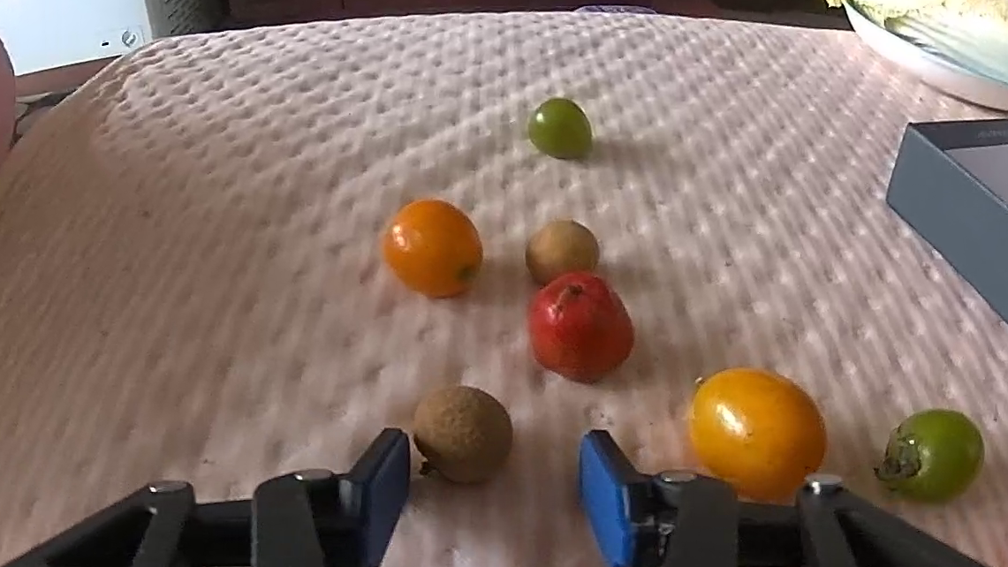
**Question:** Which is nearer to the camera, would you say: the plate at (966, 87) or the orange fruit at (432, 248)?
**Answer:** Should be the orange fruit.

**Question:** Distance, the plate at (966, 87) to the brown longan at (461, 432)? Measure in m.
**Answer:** About 0.424 m apart.

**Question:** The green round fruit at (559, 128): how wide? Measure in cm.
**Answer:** It measures about 2.9 cm.

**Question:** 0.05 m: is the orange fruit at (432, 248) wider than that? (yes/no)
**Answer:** No

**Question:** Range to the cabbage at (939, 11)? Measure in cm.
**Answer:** I'd say 37.9 cm.

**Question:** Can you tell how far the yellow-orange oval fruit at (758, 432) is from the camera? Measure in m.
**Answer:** Around 0.152 m.

